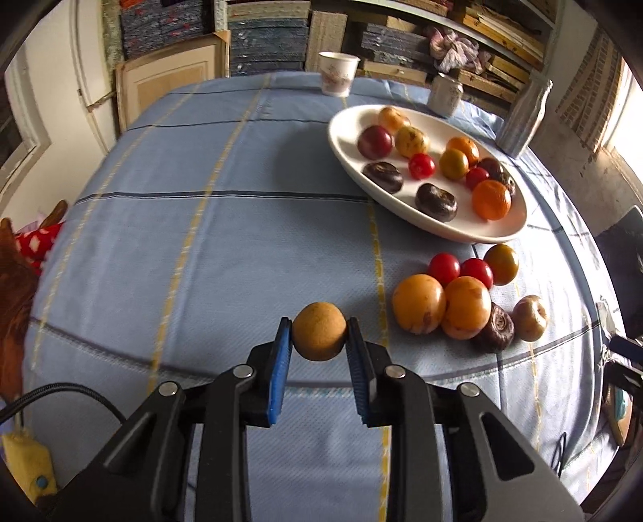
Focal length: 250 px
Which way would a fan aimed from the dark brown fruit located at x=494, y=337 at the paper cup push the air, left or right as seen by the camera?
Left.
If a person has spotted the dark brown fruit located at x=494, y=337, is looking rightward in the picture the right advice for finding the paper cup?
No.
Treated as a south-up map, would the paper cup lie to the south of the small tan round fruit located at x=320, y=325?
Yes.
